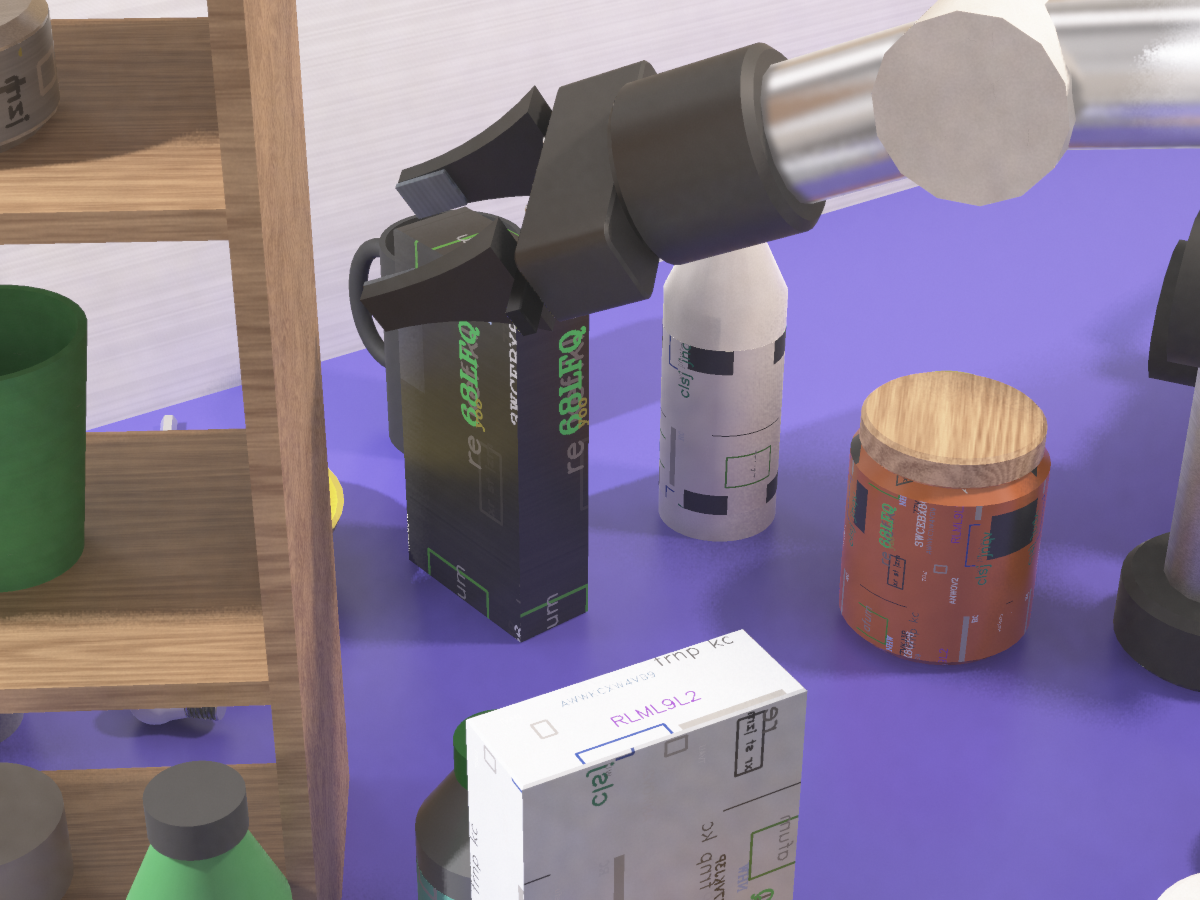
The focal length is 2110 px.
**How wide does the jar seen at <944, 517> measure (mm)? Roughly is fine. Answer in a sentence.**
Measured across, the jar seen at <944, 517> comes to 83mm.

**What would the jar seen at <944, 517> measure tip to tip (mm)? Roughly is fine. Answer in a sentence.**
Lengthwise, the jar seen at <944, 517> comes in at around 128mm.

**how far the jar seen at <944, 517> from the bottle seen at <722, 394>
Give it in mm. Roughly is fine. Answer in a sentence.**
As the crow flies, the jar seen at <944, 517> to the bottle seen at <722, 394> is 135mm.

